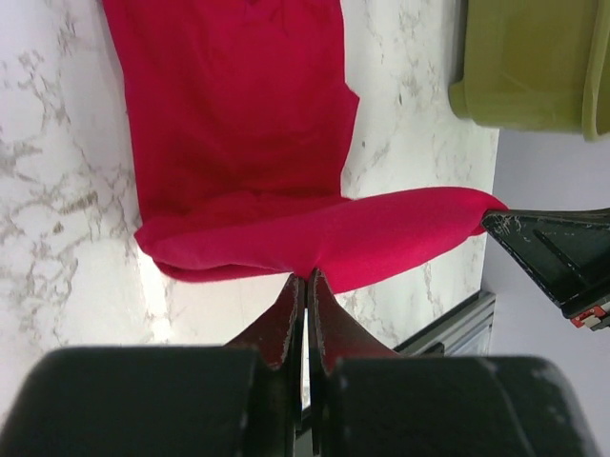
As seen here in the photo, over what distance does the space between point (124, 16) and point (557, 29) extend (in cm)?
41.4

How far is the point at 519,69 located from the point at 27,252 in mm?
506

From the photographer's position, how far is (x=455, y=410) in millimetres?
30

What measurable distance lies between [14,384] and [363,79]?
399mm

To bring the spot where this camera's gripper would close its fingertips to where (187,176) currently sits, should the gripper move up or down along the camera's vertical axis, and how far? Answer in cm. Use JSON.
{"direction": "up", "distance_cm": 5.9}

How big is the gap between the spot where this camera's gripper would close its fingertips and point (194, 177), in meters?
0.175

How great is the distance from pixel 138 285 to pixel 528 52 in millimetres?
467

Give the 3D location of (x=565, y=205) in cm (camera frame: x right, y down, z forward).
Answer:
(44.2, -4.3, 64.1)

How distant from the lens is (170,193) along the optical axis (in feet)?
0.915

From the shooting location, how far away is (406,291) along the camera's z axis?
0.555 m

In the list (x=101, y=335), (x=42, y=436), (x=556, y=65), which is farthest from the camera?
(x=556, y=65)

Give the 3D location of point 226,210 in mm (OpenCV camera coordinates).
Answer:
(-67, -15, 298)

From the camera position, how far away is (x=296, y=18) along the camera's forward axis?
0.317 m

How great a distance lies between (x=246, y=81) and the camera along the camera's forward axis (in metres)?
0.295

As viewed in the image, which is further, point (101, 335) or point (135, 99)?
point (101, 335)

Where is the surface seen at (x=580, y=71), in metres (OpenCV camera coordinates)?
(0.278, -0.163, 0.379)

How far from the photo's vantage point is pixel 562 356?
0.713 m

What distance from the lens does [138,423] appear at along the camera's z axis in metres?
0.030

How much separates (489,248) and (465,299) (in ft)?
0.411

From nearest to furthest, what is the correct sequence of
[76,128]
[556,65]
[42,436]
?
[42,436]
[76,128]
[556,65]

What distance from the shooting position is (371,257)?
6.31 inches

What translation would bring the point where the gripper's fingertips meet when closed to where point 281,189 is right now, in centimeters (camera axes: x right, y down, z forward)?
(-2.5, -5.5, 19.2)

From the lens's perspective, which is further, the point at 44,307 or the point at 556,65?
the point at 556,65

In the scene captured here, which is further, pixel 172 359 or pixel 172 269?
pixel 172 269

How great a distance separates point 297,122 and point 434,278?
379 mm

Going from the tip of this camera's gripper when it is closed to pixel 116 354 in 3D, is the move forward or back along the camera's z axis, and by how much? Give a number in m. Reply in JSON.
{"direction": "back", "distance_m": 0.116}

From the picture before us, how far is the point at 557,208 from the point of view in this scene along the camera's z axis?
66.5cm
